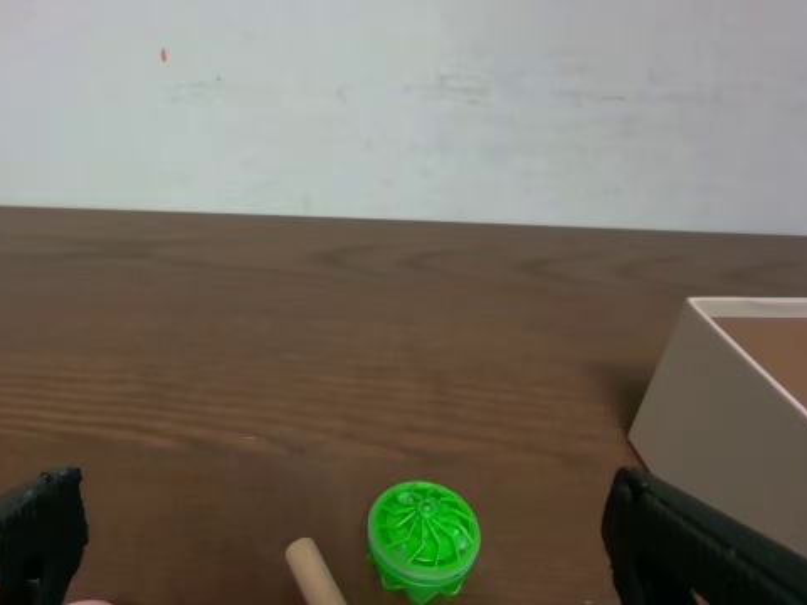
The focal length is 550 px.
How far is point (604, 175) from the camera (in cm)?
57.2
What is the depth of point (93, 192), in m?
0.609
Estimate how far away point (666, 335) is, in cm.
43.0
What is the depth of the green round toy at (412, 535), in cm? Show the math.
Actual size ≈ 4.8 cm
Opposite edges: (370, 514), (470, 565)
Size in the image = sqrt((470 - 370)^2 + (565 - 514)^2) = 112 px
Depth = focal length * actual size / size in the image = 550 * 4.8 / 112 = 23.6 cm
